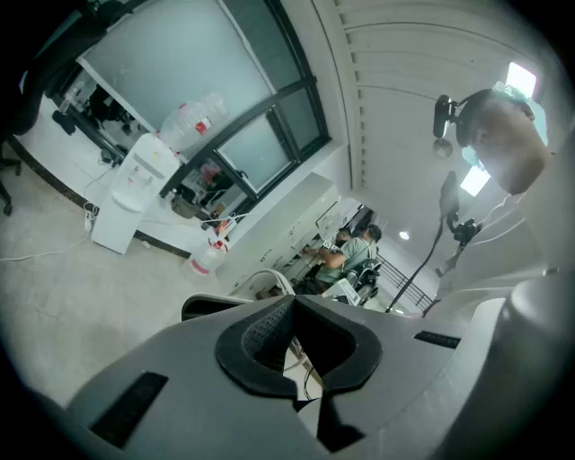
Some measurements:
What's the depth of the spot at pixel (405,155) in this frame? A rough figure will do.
137 centimeters.
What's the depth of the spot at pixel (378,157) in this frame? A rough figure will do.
179 centimeters.
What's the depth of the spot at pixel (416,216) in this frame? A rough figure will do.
194 centimeters.
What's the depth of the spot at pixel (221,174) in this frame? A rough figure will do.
149 centimeters.
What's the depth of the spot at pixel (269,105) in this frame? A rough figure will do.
113 centimeters.
